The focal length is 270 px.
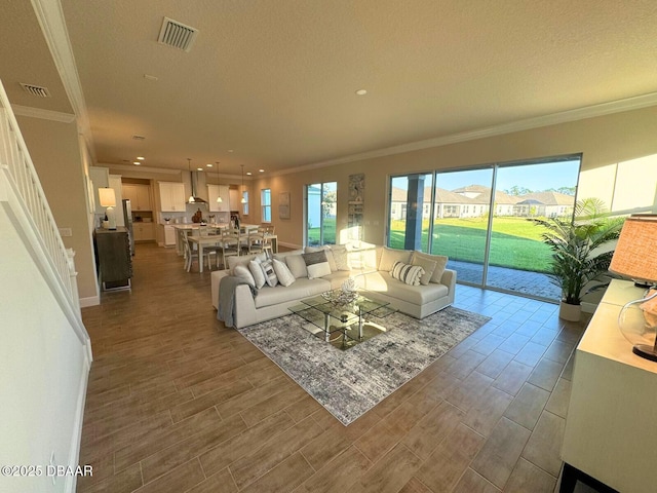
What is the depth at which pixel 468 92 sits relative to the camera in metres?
3.27

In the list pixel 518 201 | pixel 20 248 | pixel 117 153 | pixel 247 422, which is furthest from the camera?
pixel 117 153

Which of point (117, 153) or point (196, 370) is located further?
point (117, 153)

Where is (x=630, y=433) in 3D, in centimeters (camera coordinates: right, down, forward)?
(139, 86, 124)

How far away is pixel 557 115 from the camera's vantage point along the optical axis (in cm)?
399

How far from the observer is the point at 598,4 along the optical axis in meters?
1.85

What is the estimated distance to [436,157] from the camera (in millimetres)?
5559

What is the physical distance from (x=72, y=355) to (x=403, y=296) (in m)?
3.49

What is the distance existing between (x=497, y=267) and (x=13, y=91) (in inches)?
293

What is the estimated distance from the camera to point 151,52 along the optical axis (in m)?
2.48

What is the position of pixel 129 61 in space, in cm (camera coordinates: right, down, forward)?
(-193, -180, 261)

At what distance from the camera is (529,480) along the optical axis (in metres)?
1.58

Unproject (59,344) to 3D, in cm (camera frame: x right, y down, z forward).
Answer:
(-174, 63, 173)

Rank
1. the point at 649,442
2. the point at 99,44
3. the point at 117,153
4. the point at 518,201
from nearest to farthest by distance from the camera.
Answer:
the point at 649,442 → the point at 99,44 → the point at 518,201 → the point at 117,153

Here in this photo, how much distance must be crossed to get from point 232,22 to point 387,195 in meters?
5.05

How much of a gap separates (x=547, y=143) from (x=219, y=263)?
23.1 ft

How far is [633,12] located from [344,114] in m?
2.94

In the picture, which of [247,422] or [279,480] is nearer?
[279,480]

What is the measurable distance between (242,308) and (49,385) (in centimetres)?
201

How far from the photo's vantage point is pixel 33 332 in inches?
52.6

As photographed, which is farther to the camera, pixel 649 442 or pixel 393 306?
pixel 393 306

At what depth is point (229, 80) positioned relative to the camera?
301 cm

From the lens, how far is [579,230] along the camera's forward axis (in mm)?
3676
